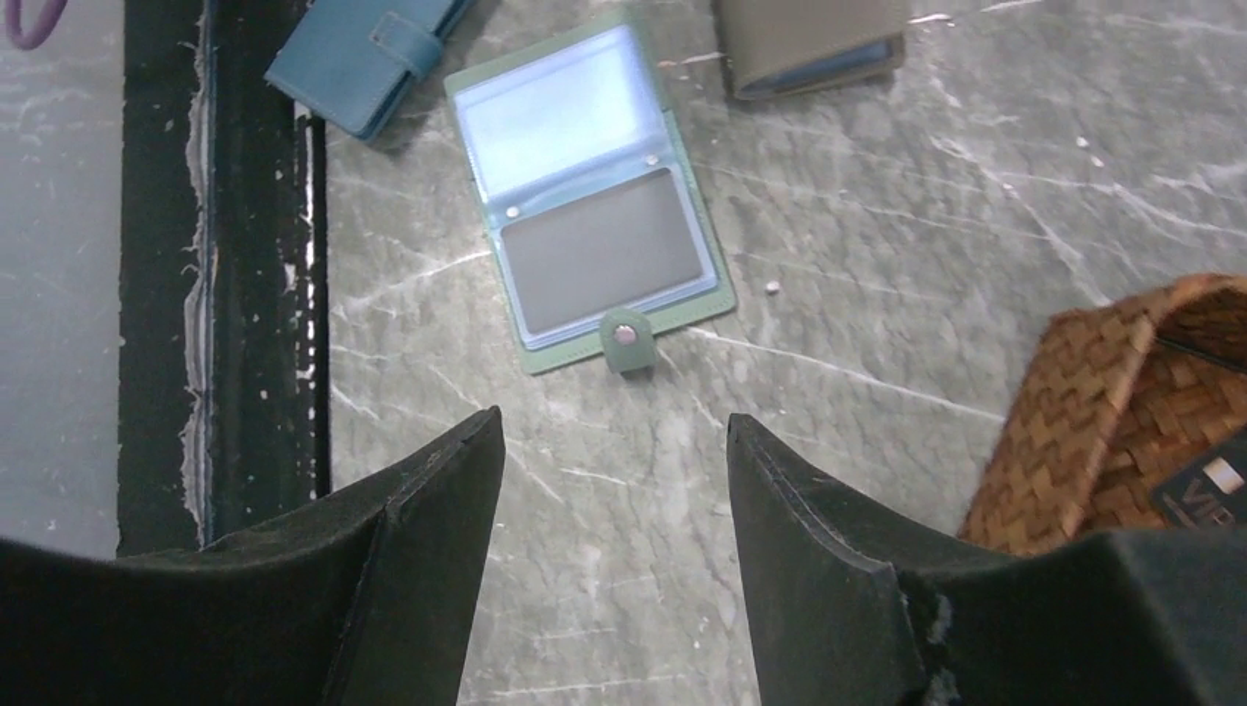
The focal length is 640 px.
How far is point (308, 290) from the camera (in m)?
0.332
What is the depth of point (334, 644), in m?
0.068
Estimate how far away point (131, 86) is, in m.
0.363
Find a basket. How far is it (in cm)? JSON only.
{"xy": [1071, 464], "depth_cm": 19.5}
